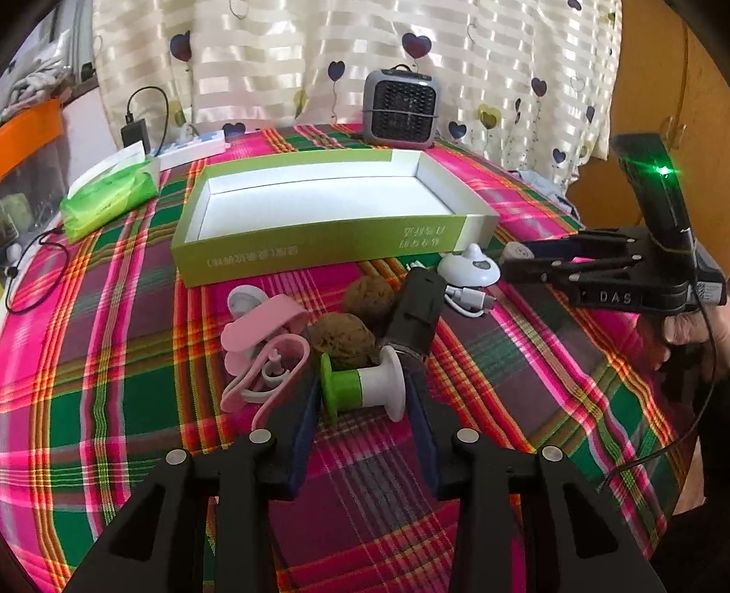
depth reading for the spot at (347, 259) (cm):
19.3
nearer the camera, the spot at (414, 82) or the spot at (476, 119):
spot at (414, 82)
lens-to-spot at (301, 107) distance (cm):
46.1
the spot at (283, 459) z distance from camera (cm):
6.9
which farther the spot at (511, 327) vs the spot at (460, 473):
spot at (511, 327)
